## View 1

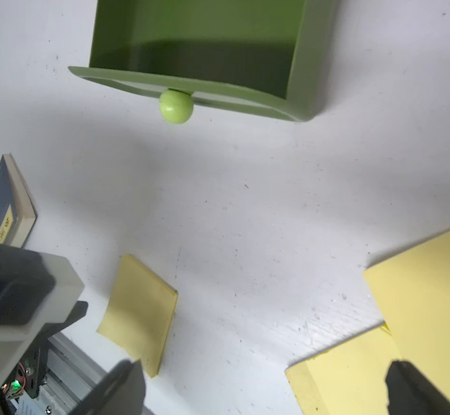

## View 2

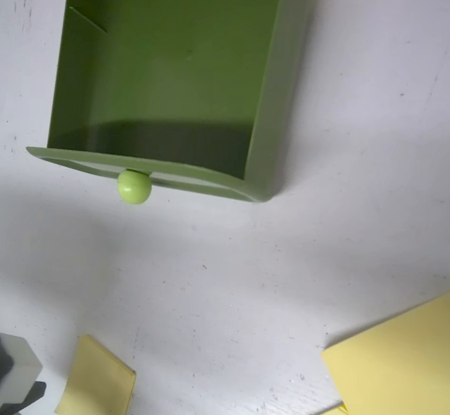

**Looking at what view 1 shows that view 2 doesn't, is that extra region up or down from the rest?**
down

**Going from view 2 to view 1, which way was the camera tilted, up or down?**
down

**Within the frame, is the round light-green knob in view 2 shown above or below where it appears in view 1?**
below

